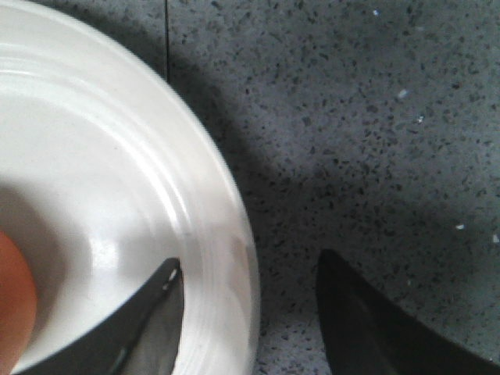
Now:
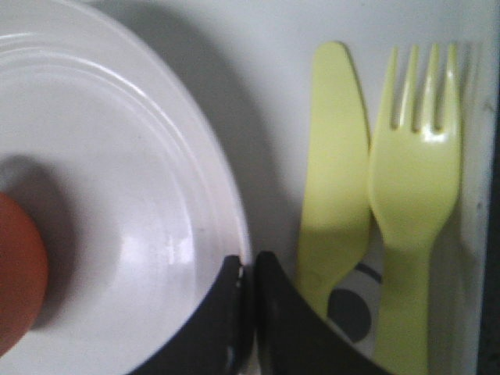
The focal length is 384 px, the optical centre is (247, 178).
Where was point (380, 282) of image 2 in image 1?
out of view
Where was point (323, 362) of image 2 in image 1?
on the gripper
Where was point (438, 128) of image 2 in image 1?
out of view
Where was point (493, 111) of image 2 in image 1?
out of view
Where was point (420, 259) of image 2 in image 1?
out of view
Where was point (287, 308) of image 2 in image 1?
on the gripper
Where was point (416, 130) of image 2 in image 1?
out of view
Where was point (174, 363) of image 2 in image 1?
on the gripper
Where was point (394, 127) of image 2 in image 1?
out of view
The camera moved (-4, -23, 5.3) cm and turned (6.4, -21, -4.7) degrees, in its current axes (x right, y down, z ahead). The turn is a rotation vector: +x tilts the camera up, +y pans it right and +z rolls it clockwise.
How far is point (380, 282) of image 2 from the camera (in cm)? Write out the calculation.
Same point in image 1: out of view, so can't triangulate
Depth: about 11.8 cm
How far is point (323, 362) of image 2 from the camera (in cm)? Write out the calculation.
Same point in image 1: it moves with the camera, so can't triangulate
Depth: about 6.3 cm
